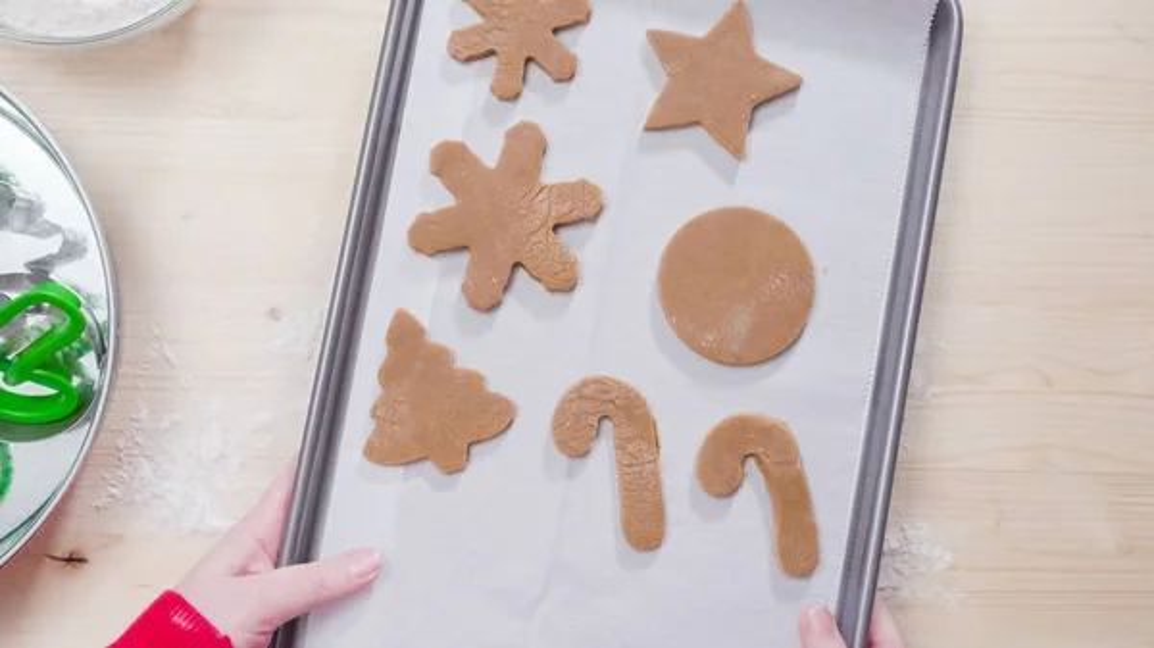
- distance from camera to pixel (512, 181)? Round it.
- 32 inches.
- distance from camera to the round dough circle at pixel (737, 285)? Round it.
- 31 inches.
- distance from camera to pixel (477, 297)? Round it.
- 31 inches.
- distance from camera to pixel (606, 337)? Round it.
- 31 inches.
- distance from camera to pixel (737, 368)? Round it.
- 31 inches.
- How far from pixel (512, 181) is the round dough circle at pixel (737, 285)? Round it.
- 5 inches.
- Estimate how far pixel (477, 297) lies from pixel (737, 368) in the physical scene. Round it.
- 5 inches.
